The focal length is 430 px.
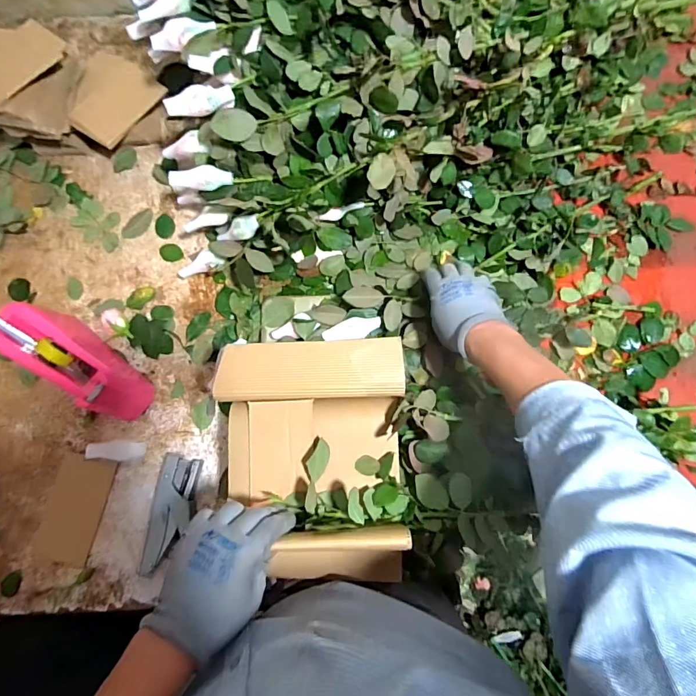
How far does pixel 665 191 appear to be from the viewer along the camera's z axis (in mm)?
700

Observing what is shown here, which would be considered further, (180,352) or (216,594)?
(180,352)

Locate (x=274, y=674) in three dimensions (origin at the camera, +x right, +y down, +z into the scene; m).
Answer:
(-0.054, 0.241, 0.330)

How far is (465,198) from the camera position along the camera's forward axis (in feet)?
2.08

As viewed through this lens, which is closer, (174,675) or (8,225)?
(174,675)

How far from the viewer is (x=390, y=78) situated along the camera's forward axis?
0.53 metres

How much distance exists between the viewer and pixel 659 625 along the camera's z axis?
0.23m

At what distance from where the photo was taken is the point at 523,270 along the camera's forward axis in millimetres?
657

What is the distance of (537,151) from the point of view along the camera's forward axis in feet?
2.03

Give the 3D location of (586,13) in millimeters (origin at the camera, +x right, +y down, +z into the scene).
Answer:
(285, -399, 492)

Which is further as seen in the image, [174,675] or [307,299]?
[307,299]

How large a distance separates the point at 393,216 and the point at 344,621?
507 millimetres

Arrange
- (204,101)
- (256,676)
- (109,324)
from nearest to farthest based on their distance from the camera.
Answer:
(256,676)
(204,101)
(109,324)

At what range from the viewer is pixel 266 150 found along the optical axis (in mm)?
553

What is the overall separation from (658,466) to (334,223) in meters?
0.51

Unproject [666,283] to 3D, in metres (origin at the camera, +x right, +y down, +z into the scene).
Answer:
(0.507, -0.104, 0.674)

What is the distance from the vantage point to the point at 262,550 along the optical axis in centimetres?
40.8

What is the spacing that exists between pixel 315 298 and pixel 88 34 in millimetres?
670

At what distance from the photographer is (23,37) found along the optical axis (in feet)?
2.04

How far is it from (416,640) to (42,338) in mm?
568

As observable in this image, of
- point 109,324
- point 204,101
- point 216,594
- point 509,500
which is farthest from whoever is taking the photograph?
point 109,324

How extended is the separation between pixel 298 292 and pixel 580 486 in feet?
1.53

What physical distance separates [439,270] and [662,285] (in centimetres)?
38.6
